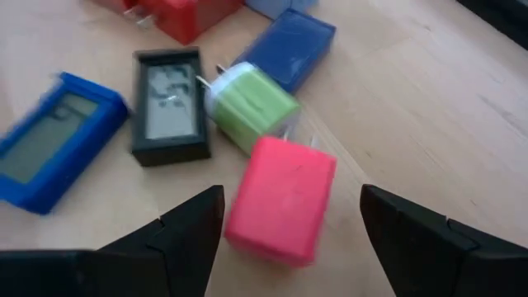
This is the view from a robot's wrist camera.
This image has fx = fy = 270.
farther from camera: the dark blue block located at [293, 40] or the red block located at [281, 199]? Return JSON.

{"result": "dark blue block"}

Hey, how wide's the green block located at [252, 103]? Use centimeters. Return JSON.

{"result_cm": 4}

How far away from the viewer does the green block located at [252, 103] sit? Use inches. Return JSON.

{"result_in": 4}

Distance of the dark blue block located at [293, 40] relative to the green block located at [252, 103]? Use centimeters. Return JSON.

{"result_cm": 6}

